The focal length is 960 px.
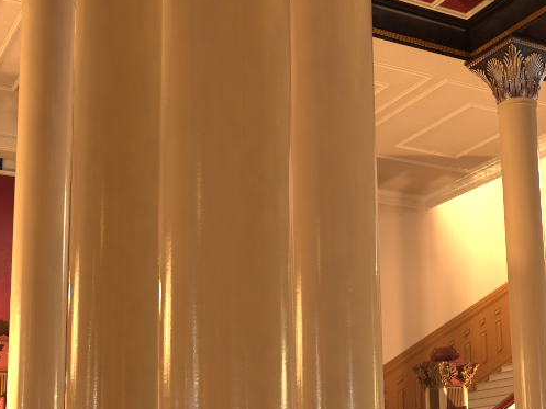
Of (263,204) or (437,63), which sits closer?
(263,204)

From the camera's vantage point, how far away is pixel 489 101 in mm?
11106

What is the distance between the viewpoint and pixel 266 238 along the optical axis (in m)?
2.38

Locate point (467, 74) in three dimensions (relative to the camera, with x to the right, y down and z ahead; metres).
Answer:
(2.09, -1.40, 10.40)

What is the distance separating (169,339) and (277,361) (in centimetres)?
27

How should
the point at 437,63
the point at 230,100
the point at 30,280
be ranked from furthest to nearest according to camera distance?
the point at 437,63 → the point at 30,280 → the point at 230,100

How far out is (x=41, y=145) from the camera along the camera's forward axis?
21.2 feet

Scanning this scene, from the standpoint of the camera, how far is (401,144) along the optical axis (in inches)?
485

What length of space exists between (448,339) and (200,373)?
40.1 feet

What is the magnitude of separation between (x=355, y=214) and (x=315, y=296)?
34 cm

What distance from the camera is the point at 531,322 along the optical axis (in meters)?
8.09

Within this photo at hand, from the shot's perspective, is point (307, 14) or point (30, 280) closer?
point (307, 14)

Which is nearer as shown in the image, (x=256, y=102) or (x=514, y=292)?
(x=256, y=102)

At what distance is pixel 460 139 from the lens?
40.2 feet

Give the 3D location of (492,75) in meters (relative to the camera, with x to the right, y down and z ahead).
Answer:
(2.02, -1.19, 8.90)

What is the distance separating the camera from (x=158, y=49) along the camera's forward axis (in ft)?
11.0

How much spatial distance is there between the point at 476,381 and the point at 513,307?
6167 millimetres

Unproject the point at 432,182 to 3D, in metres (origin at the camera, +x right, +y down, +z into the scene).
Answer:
(2.32, -0.31, 13.87)

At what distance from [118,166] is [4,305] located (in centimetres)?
829

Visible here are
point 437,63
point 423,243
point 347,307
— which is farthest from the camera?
point 423,243

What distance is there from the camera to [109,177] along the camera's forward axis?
125 inches

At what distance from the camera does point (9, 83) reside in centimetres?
1056

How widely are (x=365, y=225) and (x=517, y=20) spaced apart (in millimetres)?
5592
